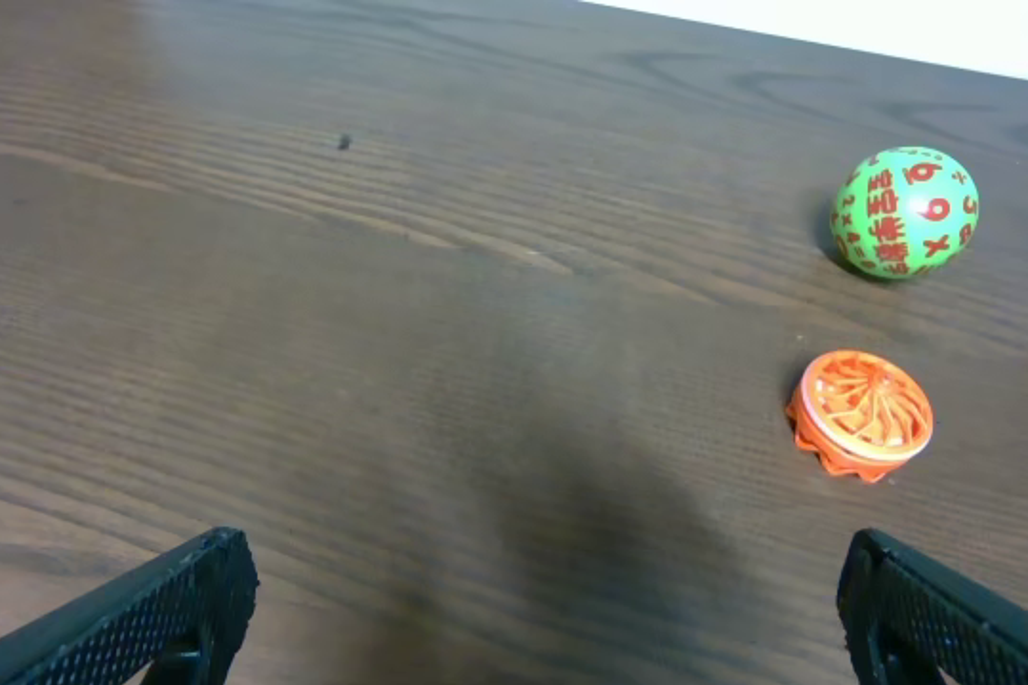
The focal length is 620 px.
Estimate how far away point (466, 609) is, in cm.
20.5
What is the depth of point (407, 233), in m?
0.324
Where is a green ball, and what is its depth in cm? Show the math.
Position in the image: (903, 218)
Edges: (876, 154), (933, 268)
Apparent size = sqrt((933 - 876)^2 + (268 - 154)^2) = 127 px
Physical size ≈ 6.2 cm
Distance from the camera = focal length * physical size / apparent size = 620 * 6.2 / 127 = 30.3 cm
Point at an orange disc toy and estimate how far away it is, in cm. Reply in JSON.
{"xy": [861, 413], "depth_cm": 24.2}
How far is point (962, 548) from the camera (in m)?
0.235
